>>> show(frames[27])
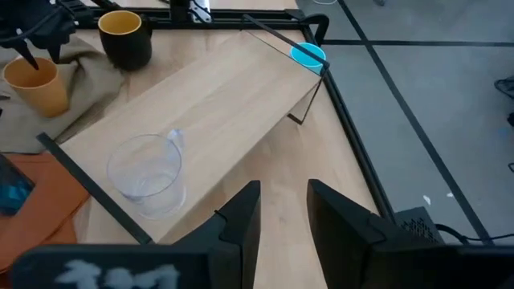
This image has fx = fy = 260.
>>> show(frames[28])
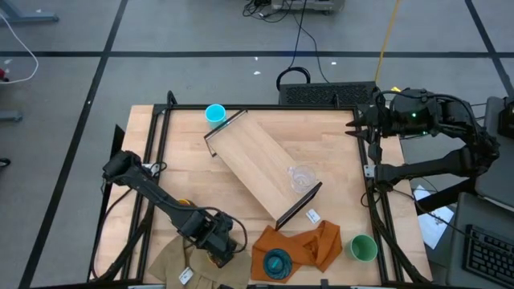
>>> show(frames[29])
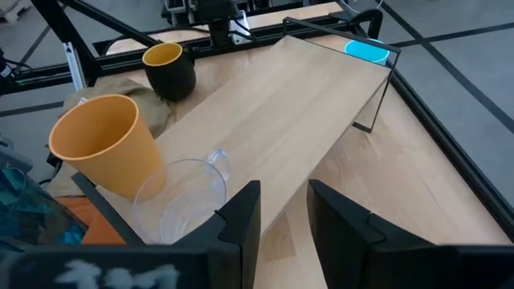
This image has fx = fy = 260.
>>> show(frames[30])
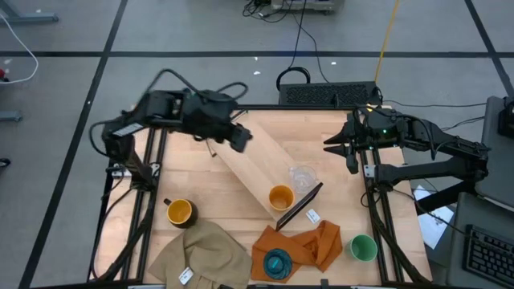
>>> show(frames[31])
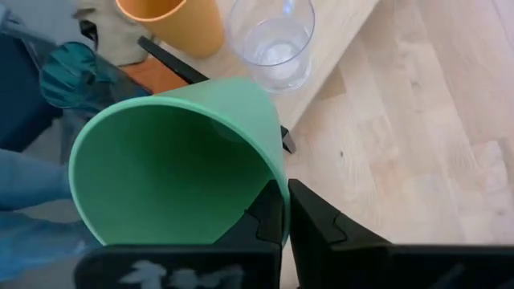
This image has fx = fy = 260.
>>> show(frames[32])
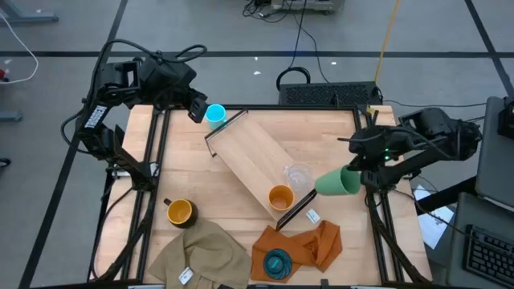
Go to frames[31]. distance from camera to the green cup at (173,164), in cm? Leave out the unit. 15.9
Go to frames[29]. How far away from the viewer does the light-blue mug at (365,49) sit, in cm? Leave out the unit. 52.9
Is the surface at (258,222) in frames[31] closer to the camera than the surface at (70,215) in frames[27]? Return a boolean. true
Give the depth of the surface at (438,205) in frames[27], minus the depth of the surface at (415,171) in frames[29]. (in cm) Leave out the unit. 103.8
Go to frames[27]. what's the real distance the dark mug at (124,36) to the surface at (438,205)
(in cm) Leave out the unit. 171.8
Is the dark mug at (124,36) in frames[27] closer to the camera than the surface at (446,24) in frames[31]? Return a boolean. false
